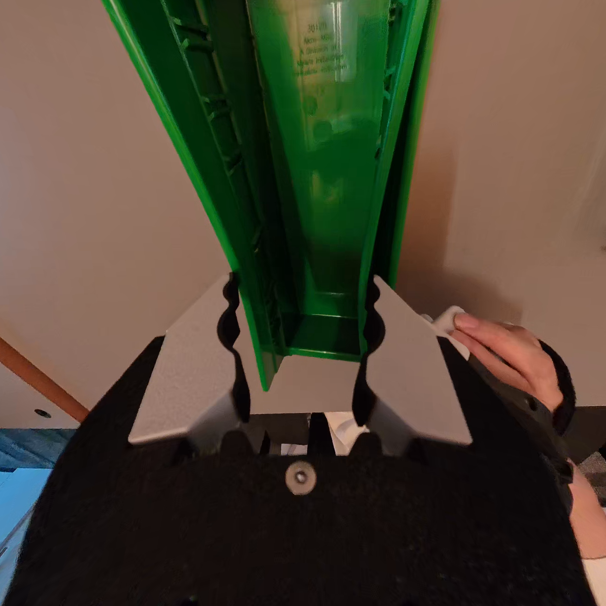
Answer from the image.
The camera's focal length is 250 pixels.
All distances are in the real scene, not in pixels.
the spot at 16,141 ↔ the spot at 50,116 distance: 5.6 cm
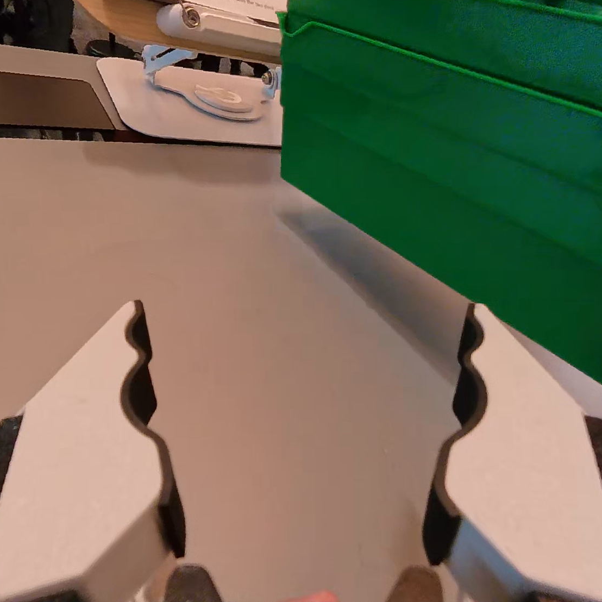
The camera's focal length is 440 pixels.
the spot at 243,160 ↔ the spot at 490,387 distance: 36.8 cm
